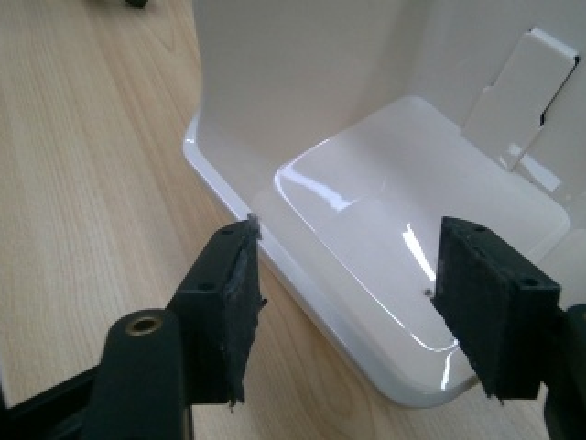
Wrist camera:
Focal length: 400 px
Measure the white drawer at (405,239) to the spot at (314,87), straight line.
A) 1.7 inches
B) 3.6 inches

B

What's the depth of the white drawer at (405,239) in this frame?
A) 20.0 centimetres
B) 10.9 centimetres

A

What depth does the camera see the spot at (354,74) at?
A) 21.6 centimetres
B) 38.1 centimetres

A

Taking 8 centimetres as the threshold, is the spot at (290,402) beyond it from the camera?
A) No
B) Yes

B

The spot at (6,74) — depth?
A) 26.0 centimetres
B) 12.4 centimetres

A

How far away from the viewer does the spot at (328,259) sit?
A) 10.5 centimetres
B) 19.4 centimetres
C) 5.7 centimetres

B

